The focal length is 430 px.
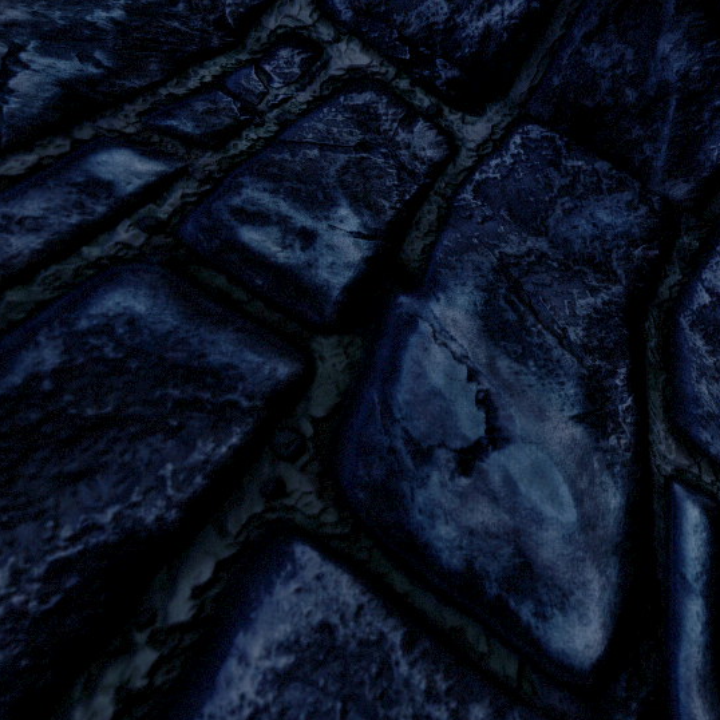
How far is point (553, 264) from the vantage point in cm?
103

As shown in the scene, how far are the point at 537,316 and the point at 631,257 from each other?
16.1 inches

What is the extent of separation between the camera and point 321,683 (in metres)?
0.51

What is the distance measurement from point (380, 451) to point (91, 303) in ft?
1.59

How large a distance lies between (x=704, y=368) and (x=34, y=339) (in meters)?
1.35

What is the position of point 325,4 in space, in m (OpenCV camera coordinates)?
(-0.09, -0.97, 1.15)

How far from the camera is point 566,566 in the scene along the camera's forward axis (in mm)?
659

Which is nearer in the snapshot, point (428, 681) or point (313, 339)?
point (428, 681)

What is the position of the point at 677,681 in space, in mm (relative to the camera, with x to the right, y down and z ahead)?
(470, 474, 620)

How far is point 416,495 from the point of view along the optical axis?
65 cm

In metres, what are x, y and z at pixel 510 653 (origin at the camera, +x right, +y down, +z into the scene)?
(0.20, 0.39, 0.58)

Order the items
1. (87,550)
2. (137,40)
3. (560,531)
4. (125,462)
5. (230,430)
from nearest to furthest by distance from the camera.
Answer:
(87,550), (125,462), (230,430), (560,531), (137,40)

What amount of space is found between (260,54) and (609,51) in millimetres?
891

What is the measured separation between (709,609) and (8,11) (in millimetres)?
1754

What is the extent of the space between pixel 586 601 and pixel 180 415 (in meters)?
0.66

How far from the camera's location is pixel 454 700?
535 mm

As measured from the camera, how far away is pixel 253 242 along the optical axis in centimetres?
80

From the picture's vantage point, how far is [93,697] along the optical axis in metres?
0.46

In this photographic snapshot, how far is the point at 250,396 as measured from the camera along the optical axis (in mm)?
653

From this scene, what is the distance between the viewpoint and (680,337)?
1.04m

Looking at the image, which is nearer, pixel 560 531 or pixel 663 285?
pixel 560 531

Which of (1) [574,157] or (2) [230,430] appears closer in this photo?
(2) [230,430]

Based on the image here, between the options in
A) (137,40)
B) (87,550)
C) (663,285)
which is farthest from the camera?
(663,285)
